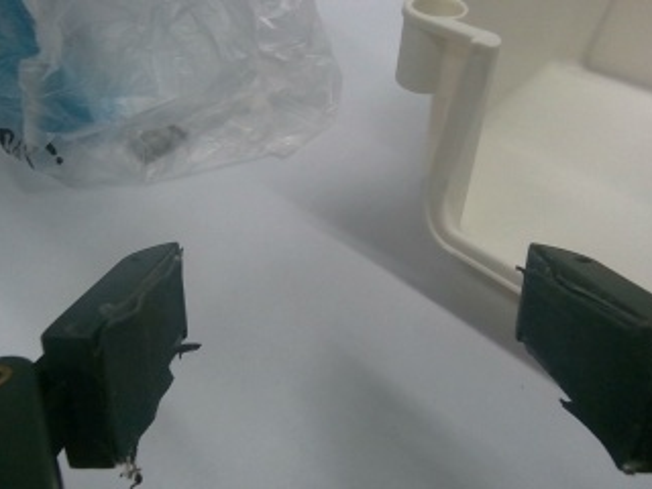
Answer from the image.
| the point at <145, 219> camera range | 18.6cm |
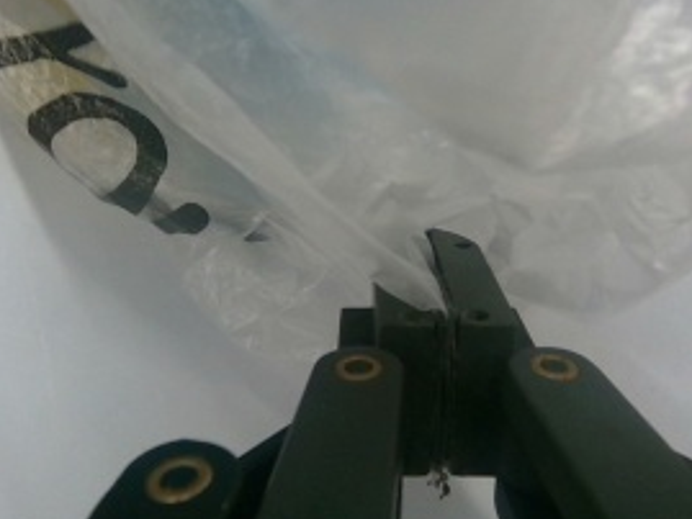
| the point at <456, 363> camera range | 7.7cm |
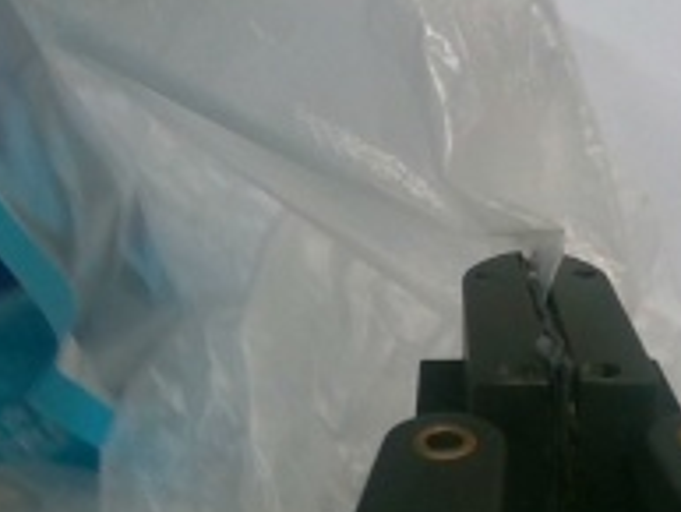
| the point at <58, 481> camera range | 18.4cm |
